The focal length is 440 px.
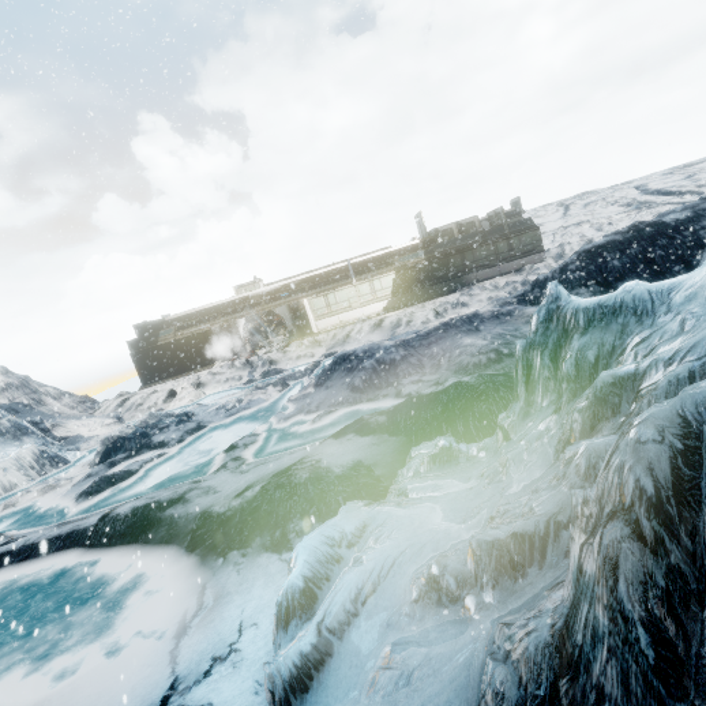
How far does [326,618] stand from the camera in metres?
5.42

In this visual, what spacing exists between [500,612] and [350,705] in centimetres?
192

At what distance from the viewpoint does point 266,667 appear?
203 inches

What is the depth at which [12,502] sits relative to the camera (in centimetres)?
1683

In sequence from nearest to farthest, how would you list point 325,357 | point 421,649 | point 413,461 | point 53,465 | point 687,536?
point 687,536, point 421,649, point 413,461, point 53,465, point 325,357

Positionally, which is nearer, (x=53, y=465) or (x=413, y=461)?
(x=413, y=461)

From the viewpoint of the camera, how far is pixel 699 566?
1.97 m

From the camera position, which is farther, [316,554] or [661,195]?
[661,195]

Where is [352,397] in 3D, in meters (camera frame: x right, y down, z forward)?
(0.00, 1.63, 16.16)

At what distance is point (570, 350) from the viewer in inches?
219

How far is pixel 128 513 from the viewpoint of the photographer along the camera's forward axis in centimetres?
1146

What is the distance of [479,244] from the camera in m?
32.6

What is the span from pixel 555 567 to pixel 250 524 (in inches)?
260

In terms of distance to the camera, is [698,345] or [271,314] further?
[271,314]

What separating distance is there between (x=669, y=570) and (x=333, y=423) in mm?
13330

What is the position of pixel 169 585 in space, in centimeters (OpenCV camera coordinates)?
(-350, 445, 848)

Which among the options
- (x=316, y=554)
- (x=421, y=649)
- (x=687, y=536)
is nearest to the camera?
(x=687, y=536)

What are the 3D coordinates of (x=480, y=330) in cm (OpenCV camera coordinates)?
(522, -92, 1764)

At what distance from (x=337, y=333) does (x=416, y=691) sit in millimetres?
27666

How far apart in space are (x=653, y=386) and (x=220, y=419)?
60.9 ft

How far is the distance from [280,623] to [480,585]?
9.99ft

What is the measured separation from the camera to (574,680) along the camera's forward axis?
262 cm

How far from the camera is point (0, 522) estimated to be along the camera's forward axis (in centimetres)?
1597
